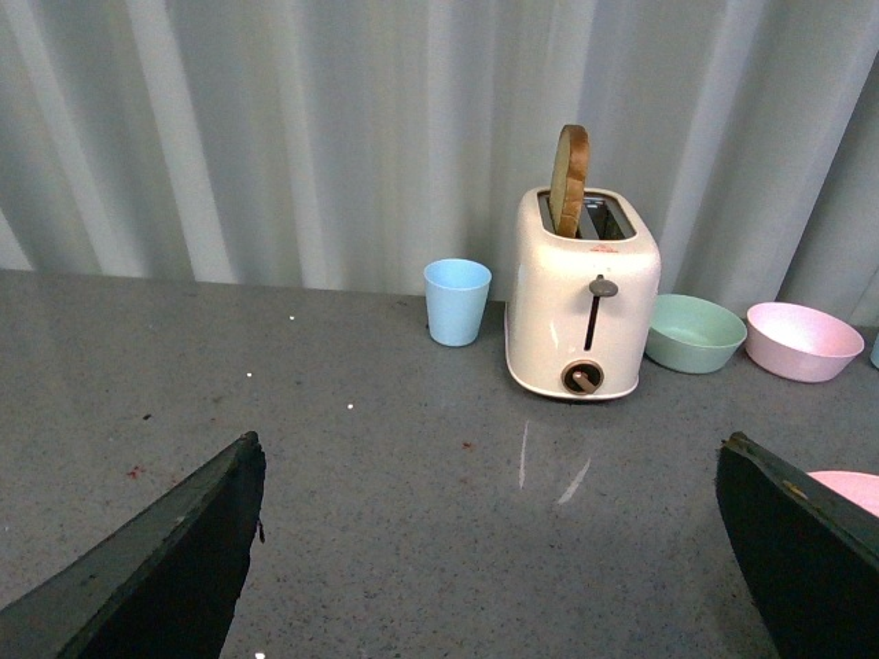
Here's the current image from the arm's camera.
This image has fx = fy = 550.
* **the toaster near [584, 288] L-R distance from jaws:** 0.121 m to the right
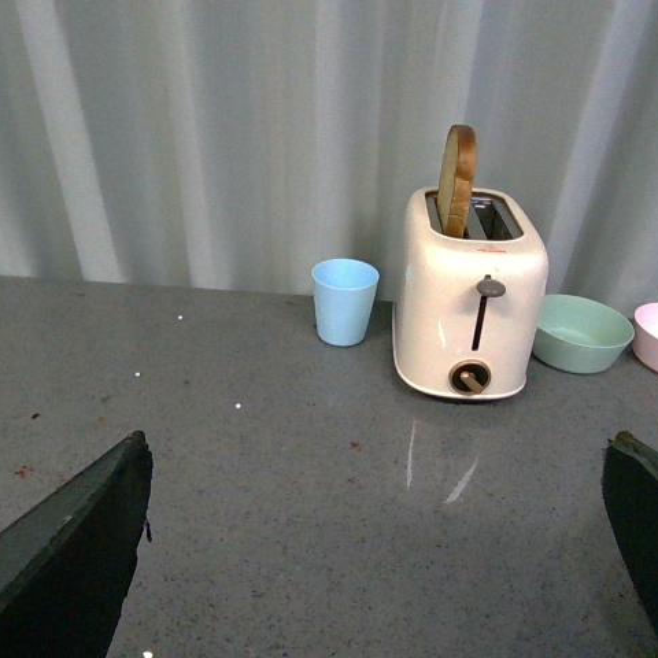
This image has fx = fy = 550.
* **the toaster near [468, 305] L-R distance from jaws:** 0.121 m to the right
